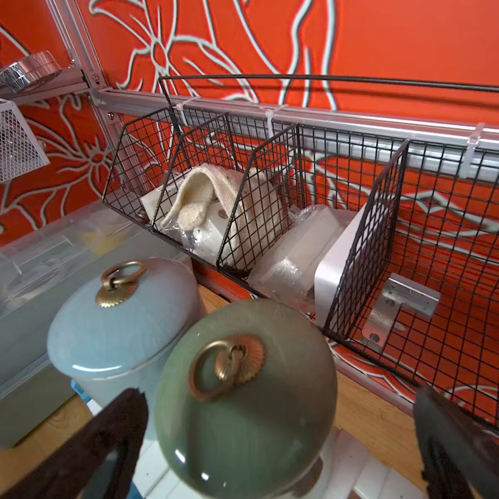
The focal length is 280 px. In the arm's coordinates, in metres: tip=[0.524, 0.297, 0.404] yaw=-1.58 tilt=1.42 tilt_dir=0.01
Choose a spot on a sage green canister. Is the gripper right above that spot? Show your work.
Sage green canister: at (245, 402)
Spot straight below the gripper: (282, 421)
Offset right in the image ≈ -0.014 m
Offset up in the image ≈ 0.005 m
Image right, in the arm's axes = (cos(yaw), sin(yaw)) = (cos(-1.58), sin(-1.58)) = (-0.009, -1.000)
Image up, in the arm's axes = (-sin(yaw), cos(yaw)) = (1.000, -0.009)
Move = offset right × image right + offset up × image up = -0.014 × (-0.009, -1.000) + 0.005 × (1.000, -0.009) = (0.005, 0.014) m
Goal = tip + move = (0.524, 0.297) + (0.005, 0.014) = (0.529, 0.311) m
Length of the move = √(0.005² + 0.014²) = 0.015 m
Lined up (within 0.02 m)? 0.015 < 0.02, so yes
